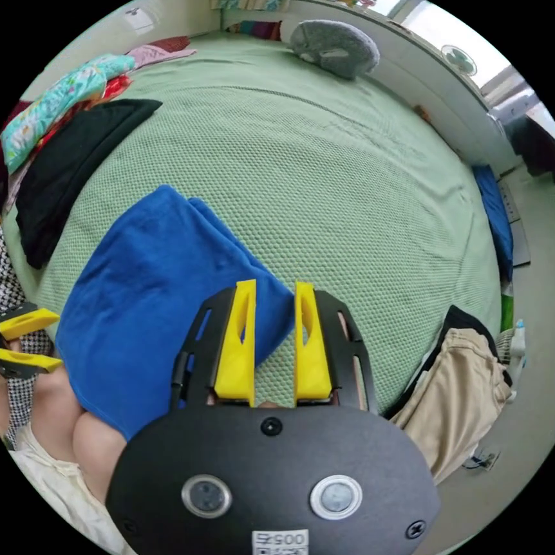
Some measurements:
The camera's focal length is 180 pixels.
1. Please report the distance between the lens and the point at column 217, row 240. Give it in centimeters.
19.6 cm
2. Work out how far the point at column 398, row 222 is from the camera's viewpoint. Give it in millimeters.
264 mm
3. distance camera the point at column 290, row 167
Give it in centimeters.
24.8 cm
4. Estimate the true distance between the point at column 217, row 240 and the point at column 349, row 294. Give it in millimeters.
172 mm
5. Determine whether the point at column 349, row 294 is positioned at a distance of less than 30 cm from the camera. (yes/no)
yes
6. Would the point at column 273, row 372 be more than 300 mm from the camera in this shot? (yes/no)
no
